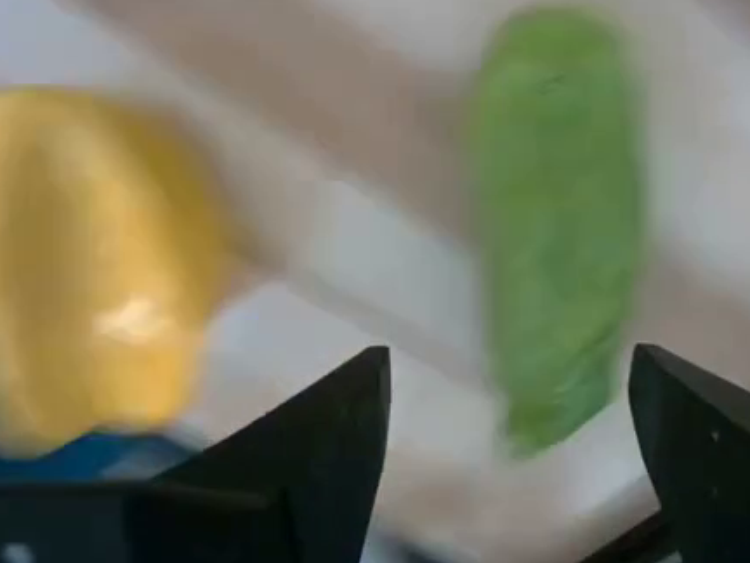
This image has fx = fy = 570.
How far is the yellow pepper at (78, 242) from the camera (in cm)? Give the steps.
True size ≈ 9.2 cm
Edge pixels: (45, 90), (119, 429)
Apparent size = sqrt((119 - 45)^2 + (429 - 90)^2) = 347 px
Depth = focal length * true size / apparent size = 570 * 9.2 / 347 = 15.1 cm
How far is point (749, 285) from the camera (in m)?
0.174
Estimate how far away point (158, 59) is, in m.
0.152
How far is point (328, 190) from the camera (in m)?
0.169
